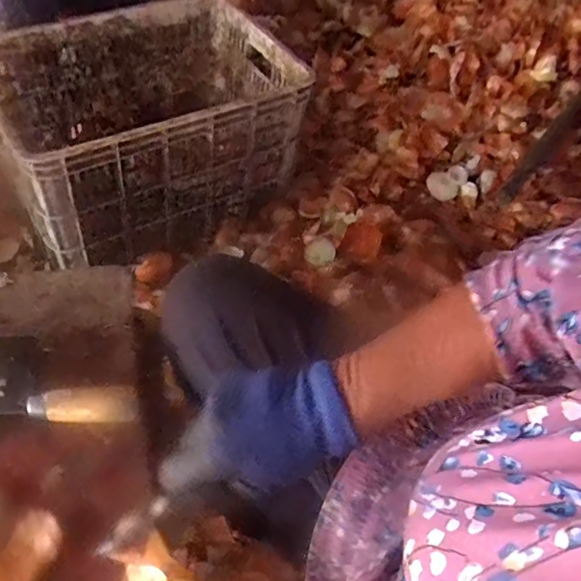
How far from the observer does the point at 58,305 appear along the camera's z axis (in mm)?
522

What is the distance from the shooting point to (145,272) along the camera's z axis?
0.907 meters

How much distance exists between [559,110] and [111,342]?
705 mm

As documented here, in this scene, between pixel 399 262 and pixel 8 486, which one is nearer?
pixel 8 486

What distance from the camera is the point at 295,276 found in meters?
0.928

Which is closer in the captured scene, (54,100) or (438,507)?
(438,507)

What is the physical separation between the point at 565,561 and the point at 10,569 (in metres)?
0.384

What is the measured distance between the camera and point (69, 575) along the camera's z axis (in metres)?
0.394

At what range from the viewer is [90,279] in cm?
54.7

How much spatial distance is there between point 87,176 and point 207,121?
18.1cm

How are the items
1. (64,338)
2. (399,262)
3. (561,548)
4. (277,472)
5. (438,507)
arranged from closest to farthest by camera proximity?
(561,548) → (438,507) → (277,472) → (64,338) → (399,262)

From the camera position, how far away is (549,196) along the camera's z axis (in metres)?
0.892

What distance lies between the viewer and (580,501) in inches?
8.63

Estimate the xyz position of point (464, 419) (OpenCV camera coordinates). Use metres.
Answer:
(0.137, 0.103, 0.436)

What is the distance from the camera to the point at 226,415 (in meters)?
0.351

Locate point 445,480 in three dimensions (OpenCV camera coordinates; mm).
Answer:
(78, 96, 275)

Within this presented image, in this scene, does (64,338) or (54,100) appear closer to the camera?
(64,338)

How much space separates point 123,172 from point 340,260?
14.21 inches

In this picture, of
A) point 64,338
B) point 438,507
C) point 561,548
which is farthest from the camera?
point 64,338

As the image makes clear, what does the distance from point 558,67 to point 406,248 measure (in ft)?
1.016

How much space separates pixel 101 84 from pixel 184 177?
0.234m

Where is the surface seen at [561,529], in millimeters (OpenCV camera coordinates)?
(102, 91, 209)

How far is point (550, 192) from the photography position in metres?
0.890
